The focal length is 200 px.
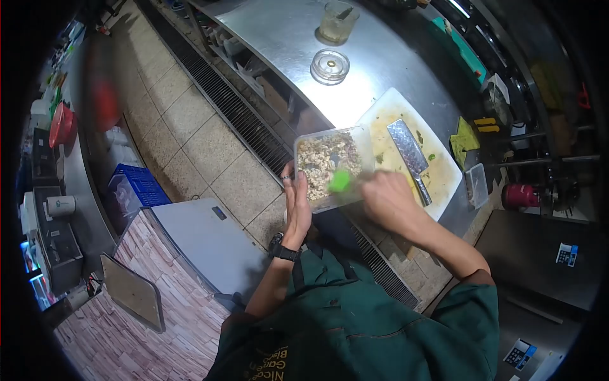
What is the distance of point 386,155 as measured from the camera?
0.555m

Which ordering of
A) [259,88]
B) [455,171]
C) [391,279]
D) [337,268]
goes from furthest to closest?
1. [391,279]
2. [259,88]
3. [455,171]
4. [337,268]

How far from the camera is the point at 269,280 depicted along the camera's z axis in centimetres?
34.3

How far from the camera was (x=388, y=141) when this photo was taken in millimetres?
554

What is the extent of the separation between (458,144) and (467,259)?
531 millimetres

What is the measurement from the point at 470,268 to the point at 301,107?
2.903 ft

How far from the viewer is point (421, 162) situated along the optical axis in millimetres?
565

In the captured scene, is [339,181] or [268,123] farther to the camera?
[268,123]

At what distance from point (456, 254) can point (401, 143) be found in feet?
1.317

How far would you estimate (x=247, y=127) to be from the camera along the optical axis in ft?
4.339

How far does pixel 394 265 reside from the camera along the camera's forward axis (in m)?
1.431

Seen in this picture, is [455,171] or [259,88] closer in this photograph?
[455,171]

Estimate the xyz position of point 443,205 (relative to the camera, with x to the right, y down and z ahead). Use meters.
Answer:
(0.464, 0.056, 0.599)

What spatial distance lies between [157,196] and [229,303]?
0.915 metres

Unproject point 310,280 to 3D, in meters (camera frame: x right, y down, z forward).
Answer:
(-0.011, 0.213, 0.429)

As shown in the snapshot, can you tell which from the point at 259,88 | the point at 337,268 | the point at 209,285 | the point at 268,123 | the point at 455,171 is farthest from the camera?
the point at 268,123

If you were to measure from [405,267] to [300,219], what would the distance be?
147.5cm

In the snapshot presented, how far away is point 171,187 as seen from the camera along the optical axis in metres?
1.161

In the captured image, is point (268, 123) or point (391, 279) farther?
point (391, 279)

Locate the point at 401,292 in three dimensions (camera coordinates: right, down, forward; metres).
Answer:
(0.758, 0.907, 1.437)

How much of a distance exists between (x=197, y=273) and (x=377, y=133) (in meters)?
0.733

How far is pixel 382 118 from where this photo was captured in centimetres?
55.1

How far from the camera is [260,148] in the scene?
133.5 cm
